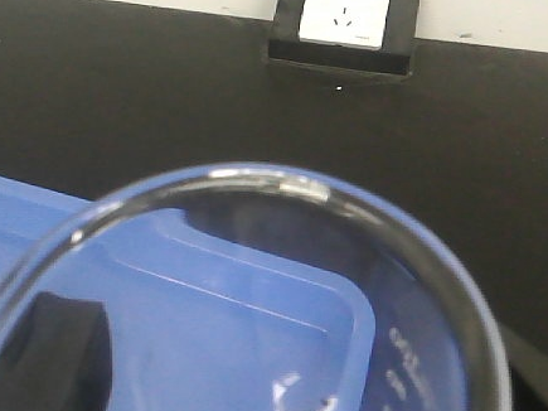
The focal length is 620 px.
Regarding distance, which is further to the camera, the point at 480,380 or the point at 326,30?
the point at 326,30

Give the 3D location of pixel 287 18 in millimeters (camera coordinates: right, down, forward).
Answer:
(15, -200, 658)

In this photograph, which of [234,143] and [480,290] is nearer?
[480,290]

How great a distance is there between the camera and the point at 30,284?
0.315ft

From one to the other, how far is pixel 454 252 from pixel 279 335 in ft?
0.525

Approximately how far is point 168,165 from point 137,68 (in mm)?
167

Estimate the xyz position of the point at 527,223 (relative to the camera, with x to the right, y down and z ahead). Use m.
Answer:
(0.193, 0.014, 0.488)

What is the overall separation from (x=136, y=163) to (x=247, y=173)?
433mm

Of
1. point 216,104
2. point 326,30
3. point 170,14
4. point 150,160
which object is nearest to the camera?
point 150,160

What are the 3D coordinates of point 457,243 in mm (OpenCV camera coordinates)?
(135, 28, 469)

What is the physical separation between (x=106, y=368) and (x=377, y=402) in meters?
0.048

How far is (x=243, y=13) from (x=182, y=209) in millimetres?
670

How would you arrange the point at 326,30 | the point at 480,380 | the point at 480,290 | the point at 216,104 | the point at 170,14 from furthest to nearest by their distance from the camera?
the point at 170,14 → the point at 326,30 → the point at 216,104 → the point at 480,290 → the point at 480,380

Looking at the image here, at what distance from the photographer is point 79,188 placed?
0.495 meters

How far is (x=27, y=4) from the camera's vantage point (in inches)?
28.89

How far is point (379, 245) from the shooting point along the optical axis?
10.1cm

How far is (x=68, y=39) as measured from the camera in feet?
2.215

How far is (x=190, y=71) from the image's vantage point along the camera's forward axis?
0.637m

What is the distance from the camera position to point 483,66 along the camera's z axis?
2.181 feet

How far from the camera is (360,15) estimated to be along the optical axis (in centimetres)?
64.9

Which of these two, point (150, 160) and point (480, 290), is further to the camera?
point (150, 160)

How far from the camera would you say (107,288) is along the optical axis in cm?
10.7

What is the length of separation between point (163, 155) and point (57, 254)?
1.444 feet
